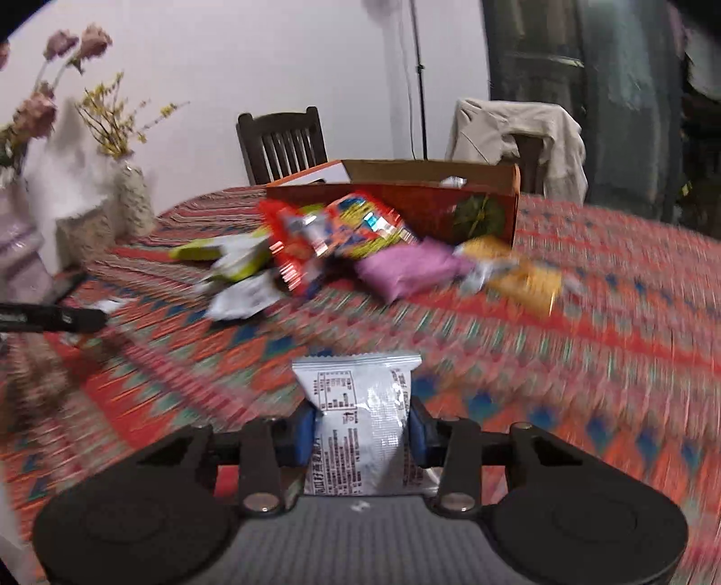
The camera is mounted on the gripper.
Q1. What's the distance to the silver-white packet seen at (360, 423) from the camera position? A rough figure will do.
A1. 12 cm, roughly.

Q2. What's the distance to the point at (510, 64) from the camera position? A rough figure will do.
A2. 133 cm, roughly.

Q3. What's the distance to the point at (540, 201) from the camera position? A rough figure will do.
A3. 51 cm, roughly.

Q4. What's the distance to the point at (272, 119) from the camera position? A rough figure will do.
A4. 95 cm, roughly.

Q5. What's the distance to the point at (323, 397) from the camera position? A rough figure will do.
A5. 12 cm, roughly.

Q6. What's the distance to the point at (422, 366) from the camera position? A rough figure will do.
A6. 21 cm, roughly.

